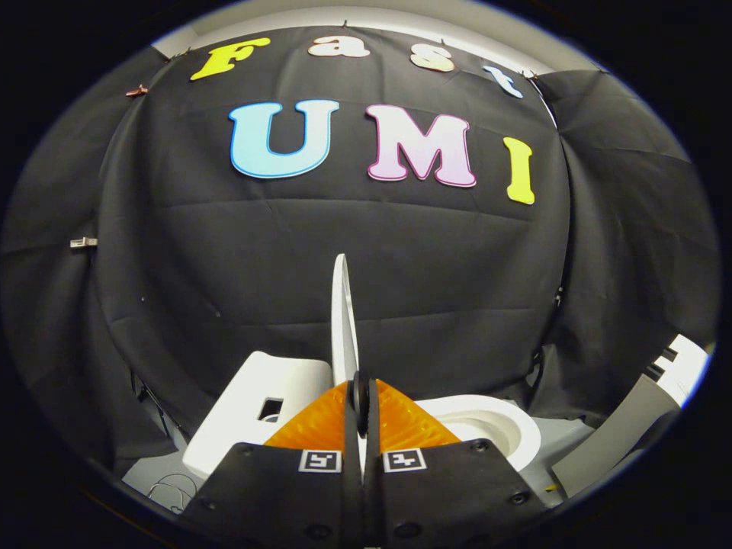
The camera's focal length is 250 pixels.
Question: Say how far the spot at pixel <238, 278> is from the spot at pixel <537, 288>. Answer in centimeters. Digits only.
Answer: 110.6

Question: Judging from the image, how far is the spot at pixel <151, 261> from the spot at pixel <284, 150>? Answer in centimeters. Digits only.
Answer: 55.8

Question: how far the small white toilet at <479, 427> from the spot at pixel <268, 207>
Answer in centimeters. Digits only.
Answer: 88.7

